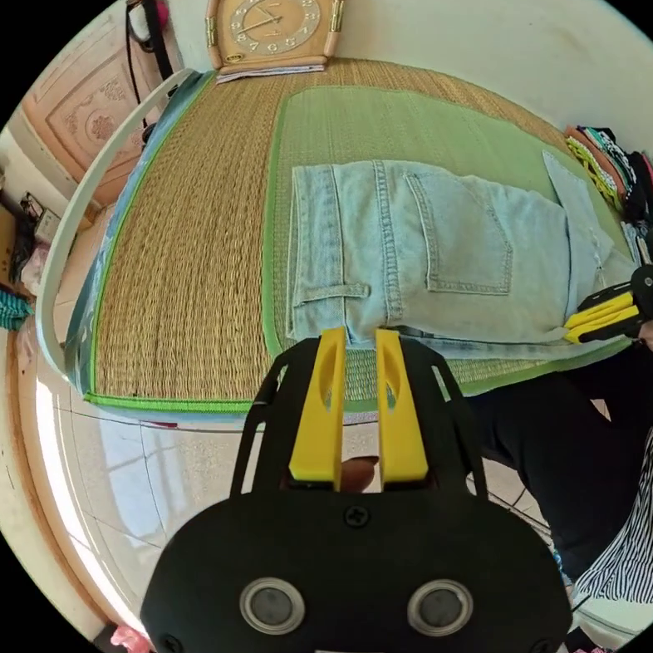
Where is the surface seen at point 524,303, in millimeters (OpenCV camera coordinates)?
(308, -42, 283)

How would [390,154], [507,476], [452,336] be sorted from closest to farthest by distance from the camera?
[452,336], [390,154], [507,476]

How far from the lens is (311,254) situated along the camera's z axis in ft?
0.966

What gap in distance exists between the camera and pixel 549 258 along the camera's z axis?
30.1cm

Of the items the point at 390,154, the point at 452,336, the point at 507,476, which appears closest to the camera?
the point at 452,336

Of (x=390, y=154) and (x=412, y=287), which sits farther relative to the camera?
(x=390, y=154)

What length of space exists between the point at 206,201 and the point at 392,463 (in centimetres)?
43.7

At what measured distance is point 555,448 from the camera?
0.191m

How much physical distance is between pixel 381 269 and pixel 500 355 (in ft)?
0.665

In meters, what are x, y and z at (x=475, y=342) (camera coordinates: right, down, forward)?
(0.195, 0.019, 0.267)

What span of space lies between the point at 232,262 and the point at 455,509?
0.343 m

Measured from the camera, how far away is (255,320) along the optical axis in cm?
28.9

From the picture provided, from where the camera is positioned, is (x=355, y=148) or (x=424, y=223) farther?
(x=355, y=148)

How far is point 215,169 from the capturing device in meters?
0.359

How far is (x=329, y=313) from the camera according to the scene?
261 mm

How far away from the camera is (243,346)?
0.923ft

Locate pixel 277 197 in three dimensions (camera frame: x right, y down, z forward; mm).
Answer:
(-80, -201, 336)

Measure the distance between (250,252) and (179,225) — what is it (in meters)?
0.152

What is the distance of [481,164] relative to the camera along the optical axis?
0.388 m

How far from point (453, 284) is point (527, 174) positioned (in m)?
0.509

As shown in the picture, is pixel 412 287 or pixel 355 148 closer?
pixel 412 287

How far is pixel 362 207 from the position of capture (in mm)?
289

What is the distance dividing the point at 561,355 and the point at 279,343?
0.441 meters
